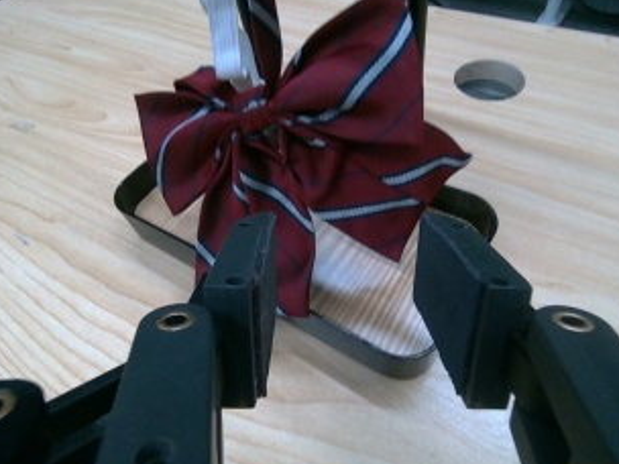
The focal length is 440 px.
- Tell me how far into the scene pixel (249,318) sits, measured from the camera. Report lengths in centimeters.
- 7.4 cm
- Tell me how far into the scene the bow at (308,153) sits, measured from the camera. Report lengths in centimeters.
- 17.9 cm
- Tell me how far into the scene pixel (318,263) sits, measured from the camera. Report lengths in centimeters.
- 23.6 cm
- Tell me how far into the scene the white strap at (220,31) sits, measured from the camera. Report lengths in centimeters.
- 16.5 cm
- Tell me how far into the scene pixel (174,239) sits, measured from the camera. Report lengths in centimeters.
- 23.2 cm
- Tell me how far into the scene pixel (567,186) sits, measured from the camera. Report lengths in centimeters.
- 25.8 cm
